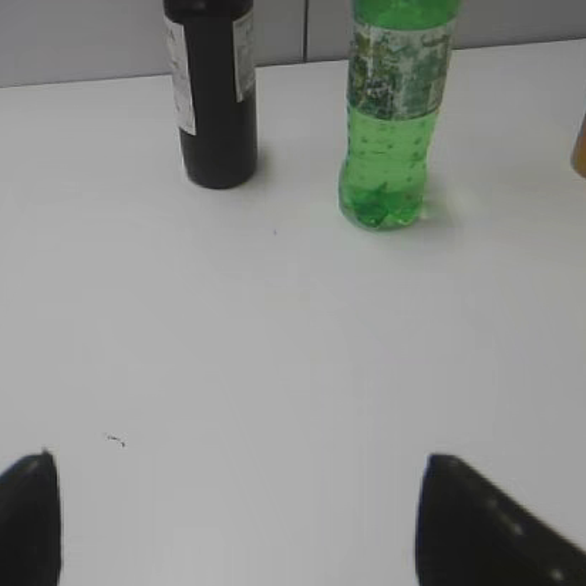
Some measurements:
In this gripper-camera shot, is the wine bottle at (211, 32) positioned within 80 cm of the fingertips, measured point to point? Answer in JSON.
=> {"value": true}
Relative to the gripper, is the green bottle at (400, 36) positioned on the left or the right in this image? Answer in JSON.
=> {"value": "right"}
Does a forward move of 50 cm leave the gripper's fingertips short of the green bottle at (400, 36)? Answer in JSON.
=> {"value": false}
